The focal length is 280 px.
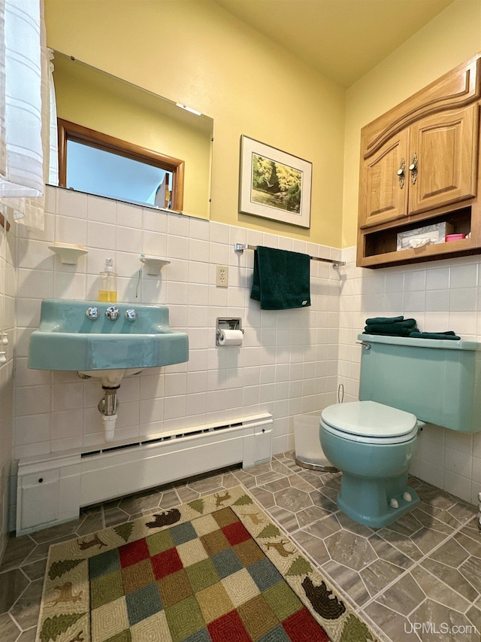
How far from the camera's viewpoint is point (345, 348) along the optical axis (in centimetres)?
195

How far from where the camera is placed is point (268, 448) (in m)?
1.64

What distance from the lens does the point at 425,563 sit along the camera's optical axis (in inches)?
38.5

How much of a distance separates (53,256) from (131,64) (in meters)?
0.96

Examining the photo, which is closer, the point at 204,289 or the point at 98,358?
the point at 98,358

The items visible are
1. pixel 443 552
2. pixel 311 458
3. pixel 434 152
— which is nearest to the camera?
pixel 443 552

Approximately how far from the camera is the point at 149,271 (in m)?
1.32

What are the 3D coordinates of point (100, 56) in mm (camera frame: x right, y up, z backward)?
(-615, 1160, -1220)

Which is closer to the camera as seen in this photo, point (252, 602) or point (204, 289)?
point (252, 602)

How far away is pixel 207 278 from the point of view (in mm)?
1474

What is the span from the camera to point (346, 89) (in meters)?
1.96

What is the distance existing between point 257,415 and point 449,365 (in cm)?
99

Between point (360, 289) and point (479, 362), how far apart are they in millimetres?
767

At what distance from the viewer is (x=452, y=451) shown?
4.59 ft

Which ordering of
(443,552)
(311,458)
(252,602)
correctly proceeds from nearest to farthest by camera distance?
(252,602) < (443,552) < (311,458)

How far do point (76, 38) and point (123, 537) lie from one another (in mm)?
2038

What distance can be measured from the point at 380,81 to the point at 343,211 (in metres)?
0.77

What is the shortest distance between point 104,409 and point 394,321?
1.47 metres

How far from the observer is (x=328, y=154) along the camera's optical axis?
74.8 inches

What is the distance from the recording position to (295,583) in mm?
889

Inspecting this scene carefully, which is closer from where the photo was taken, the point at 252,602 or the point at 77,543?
the point at 252,602

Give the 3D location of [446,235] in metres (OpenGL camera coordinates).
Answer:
(0.99, 0.41, -1.34)

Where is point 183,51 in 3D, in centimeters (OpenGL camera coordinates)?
(-29, 134, -138)
